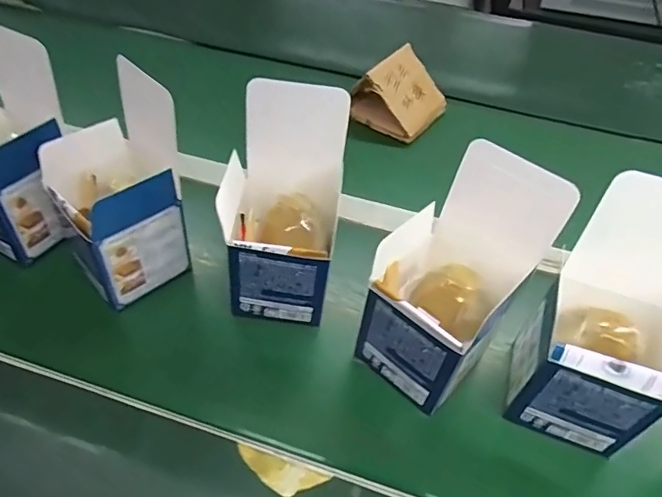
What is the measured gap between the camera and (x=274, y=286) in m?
0.416

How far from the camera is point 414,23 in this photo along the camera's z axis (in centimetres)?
96.9

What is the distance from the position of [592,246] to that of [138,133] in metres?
0.386

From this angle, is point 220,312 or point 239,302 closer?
point 239,302

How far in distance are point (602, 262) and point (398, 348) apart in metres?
0.160

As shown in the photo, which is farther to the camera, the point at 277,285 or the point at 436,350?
the point at 277,285

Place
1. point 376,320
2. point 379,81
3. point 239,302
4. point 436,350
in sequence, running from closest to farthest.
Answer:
point 436,350
point 376,320
point 239,302
point 379,81

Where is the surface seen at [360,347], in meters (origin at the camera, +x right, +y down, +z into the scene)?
(0.024, 0.083, 0.423)

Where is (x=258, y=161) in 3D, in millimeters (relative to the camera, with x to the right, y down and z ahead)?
(-63, -74, 429)

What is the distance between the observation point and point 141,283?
43.9 cm

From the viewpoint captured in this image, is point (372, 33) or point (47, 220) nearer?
point (47, 220)

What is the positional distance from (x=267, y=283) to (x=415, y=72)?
1.316 feet

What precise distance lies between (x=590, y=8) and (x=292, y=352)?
6.518ft

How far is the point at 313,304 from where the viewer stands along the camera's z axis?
42.4 cm

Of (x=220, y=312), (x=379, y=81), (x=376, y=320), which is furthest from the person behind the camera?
(x=379, y=81)

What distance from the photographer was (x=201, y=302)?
0.508 m

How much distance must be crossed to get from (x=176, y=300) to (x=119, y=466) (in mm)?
156

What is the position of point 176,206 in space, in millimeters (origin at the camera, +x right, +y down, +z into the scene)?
(-131, -36, 420)

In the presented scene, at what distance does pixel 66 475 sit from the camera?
0.409m

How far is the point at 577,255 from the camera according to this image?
0.379m

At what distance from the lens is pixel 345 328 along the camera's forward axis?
46.0 cm

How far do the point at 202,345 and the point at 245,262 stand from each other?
0.596 feet

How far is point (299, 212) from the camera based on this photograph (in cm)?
41.3
